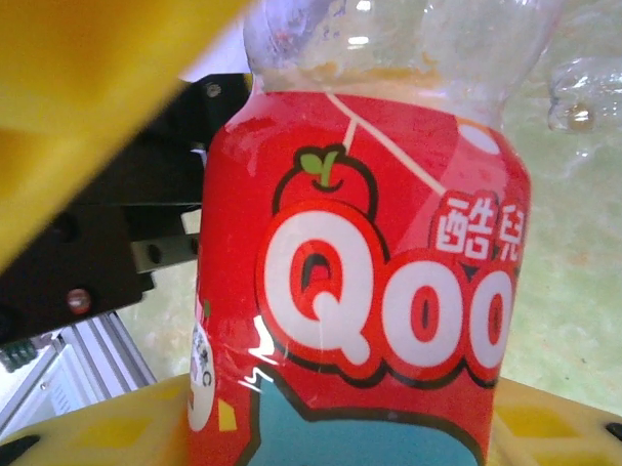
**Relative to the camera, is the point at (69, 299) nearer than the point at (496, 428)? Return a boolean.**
False

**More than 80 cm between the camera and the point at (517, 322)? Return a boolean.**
False

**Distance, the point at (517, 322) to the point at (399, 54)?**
Approx. 32.3 cm

